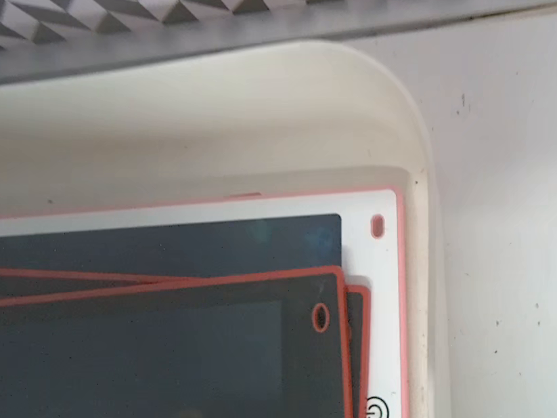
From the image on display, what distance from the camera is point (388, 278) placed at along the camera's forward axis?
20.4 centimetres

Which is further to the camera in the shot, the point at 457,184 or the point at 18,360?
the point at 18,360

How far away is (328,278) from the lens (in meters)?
0.205

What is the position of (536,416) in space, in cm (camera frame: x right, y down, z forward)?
(11.2, 8.5, 18.4)

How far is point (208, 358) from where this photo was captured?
22.1 centimetres

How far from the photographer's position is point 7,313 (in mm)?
265

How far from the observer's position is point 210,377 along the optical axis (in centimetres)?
21.9

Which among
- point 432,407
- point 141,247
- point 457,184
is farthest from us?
point 141,247

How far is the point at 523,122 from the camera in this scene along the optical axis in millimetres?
211

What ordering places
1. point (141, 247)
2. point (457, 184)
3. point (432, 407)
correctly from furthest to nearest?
1. point (141, 247)
2. point (457, 184)
3. point (432, 407)

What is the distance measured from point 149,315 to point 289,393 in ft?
0.248

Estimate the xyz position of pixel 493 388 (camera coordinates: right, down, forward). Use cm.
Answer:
(9.6, 7.5, 19.3)

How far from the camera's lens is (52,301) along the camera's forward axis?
0.257 m

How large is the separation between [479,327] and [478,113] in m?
0.102

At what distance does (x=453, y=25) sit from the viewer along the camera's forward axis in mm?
239

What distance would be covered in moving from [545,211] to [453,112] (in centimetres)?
6.7

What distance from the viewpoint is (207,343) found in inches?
8.76

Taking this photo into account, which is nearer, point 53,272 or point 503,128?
point 503,128

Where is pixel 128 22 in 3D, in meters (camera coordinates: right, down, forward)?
(-0.092, -0.113, 0.317)

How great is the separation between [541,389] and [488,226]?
71 mm

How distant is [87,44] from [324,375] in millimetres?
256

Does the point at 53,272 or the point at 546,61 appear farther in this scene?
the point at 53,272

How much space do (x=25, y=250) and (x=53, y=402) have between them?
2.91 inches
